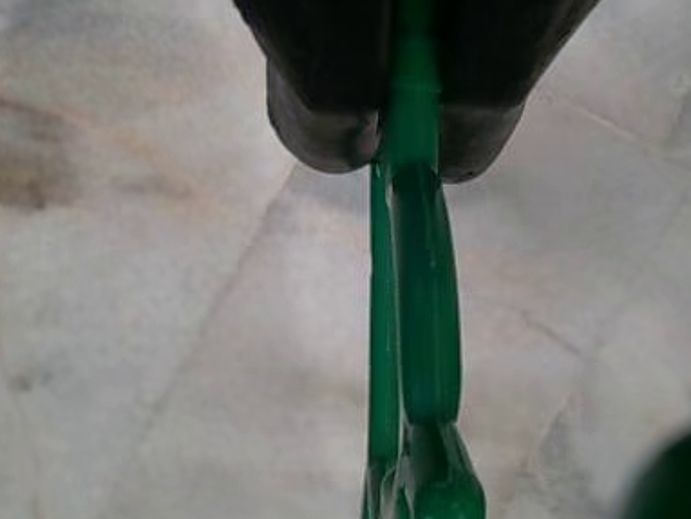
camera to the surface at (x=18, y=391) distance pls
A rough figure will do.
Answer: 66 cm
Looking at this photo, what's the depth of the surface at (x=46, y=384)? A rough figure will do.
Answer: 66 cm
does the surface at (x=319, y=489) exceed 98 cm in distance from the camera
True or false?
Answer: False
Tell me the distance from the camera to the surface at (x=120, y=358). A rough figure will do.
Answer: 65 cm
